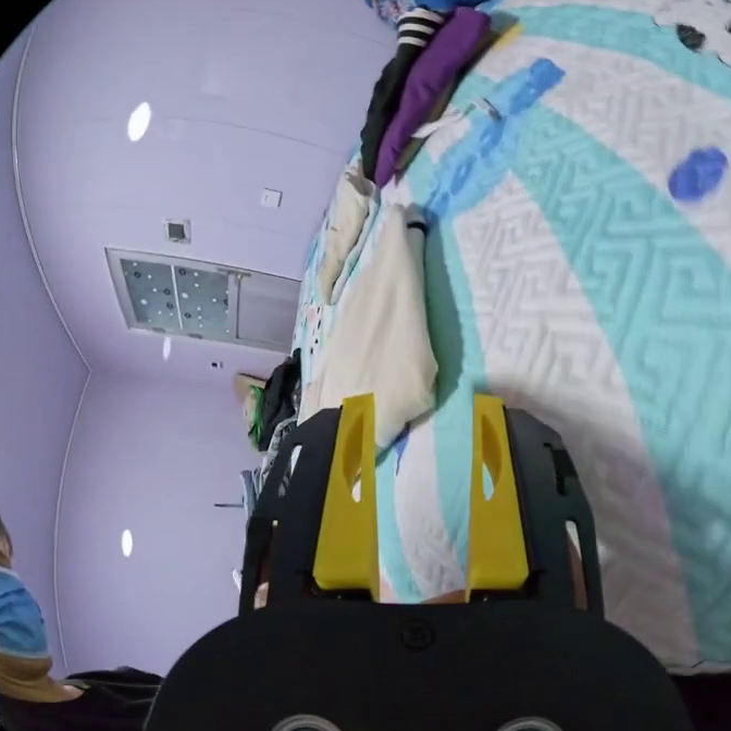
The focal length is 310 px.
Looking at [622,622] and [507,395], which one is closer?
[622,622]

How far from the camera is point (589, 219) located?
0.121 meters

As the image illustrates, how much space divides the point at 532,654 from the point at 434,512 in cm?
16.0

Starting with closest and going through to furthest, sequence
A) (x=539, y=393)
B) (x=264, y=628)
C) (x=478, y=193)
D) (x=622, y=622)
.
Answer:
(x=264, y=628), (x=622, y=622), (x=539, y=393), (x=478, y=193)

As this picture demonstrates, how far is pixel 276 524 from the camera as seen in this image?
0.073 metres

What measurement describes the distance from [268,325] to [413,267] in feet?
7.238

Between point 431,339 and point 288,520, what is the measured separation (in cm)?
19.7

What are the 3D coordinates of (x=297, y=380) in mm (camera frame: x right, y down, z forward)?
(-248, 50, 1114)

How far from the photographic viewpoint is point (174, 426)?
2.759 metres

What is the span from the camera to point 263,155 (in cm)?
124.6

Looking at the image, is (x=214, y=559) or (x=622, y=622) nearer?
(x=622, y=622)

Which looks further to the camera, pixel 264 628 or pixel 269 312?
pixel 269 312

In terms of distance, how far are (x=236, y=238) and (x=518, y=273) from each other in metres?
1.830

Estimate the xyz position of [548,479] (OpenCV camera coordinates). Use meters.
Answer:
(0.050, 0.031, 0.070)

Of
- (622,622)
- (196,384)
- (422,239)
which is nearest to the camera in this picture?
(622,622)

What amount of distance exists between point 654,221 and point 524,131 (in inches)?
6.07

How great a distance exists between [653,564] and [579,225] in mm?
160

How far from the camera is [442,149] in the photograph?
331 millimetres

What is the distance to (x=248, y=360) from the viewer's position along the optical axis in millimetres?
2681

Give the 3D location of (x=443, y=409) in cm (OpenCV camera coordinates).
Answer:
(5.3, 3.0, 20.5)

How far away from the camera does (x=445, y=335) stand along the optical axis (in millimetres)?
226

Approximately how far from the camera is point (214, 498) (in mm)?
2545

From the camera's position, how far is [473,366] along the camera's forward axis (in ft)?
0.608
